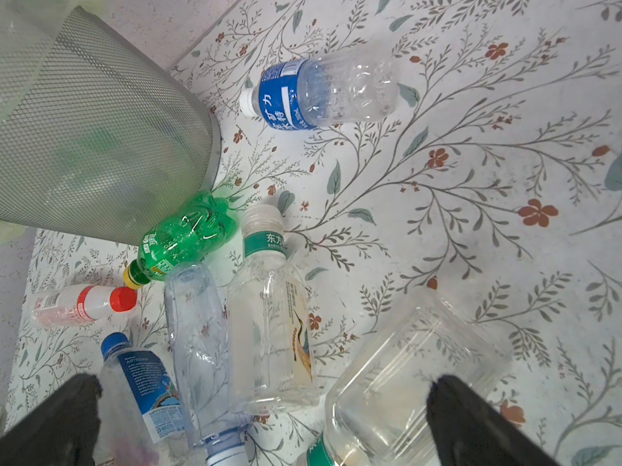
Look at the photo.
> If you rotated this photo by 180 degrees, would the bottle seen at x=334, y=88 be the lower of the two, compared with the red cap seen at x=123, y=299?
Yes.
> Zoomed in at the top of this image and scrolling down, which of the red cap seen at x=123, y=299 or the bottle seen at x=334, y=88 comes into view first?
The bottle.
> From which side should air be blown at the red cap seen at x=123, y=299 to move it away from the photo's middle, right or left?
Right.
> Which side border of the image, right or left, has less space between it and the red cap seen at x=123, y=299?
Left.
